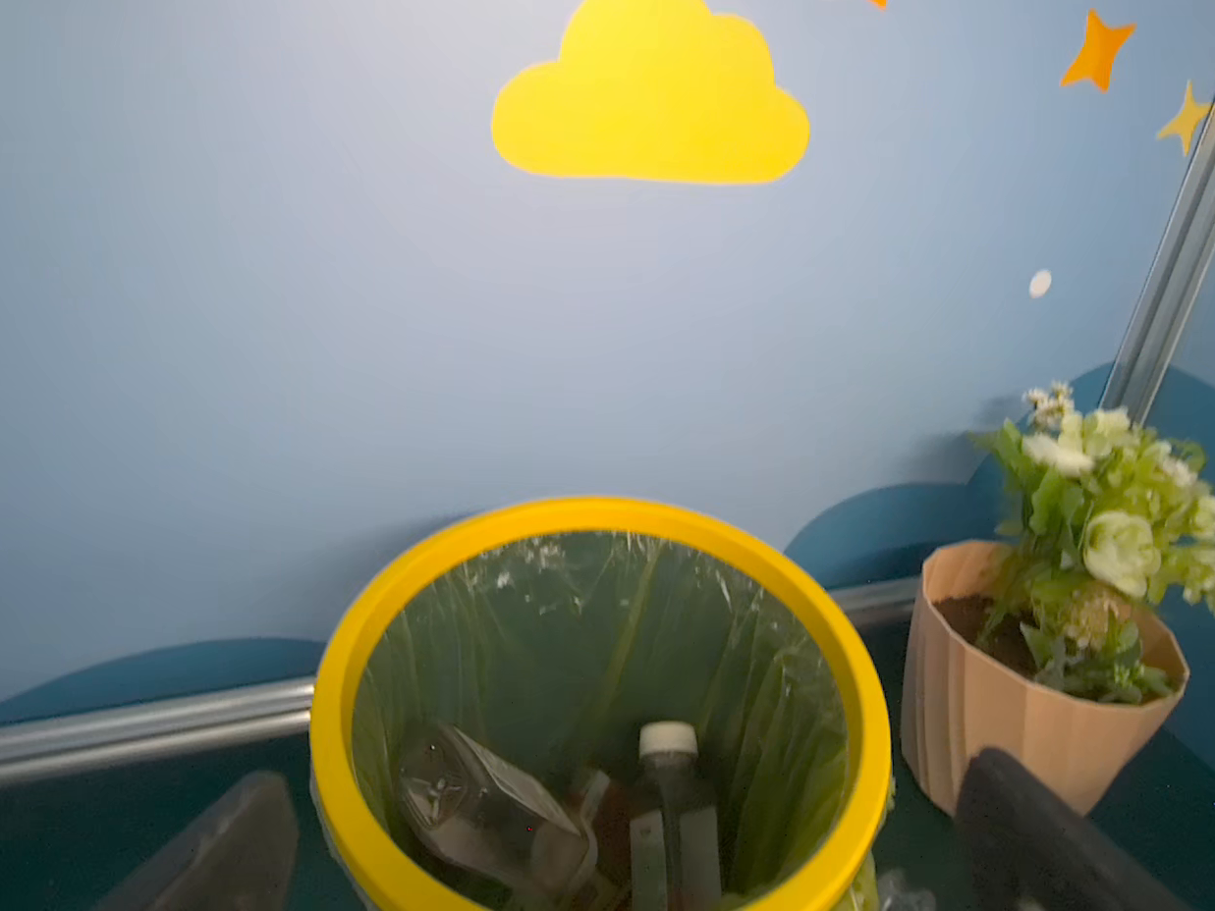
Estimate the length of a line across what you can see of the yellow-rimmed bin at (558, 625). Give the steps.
True size ≈ 26.0 cm
Edges: (310, 720), (887, 720)
Size in pixels = 887 − 310 = 577 px
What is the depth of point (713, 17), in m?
0.46
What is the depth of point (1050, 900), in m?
0.07
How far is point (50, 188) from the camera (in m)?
0.39
